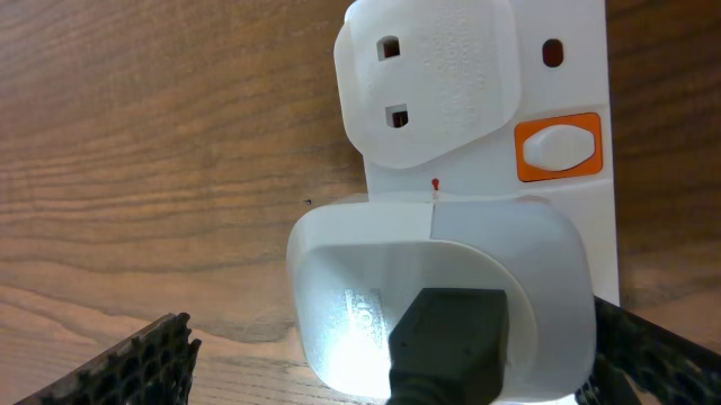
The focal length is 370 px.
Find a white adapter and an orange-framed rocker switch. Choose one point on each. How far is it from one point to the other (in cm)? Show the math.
White adapter: pixel (452, 270), depth: about 7.1 cm
Orange-framed rocker switch: pixel (559, 146), depth: about 9.1 cm
Difference in the image plane: about 4.2 cm
Depth difference = 9.1 - 7.1 = 2.0 cm
Distance = sqrt(difference in the image plane^2 + depth difference^2) = sqrt(4.2^2 + 2.0^2) = 4.7 cm
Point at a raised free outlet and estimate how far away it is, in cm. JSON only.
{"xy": [434, 78], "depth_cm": 9.4}
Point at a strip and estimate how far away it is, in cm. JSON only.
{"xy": [575, 91], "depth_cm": 8.9}
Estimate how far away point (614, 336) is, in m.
0.072
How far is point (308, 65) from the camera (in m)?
0.137
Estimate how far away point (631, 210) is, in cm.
10.8
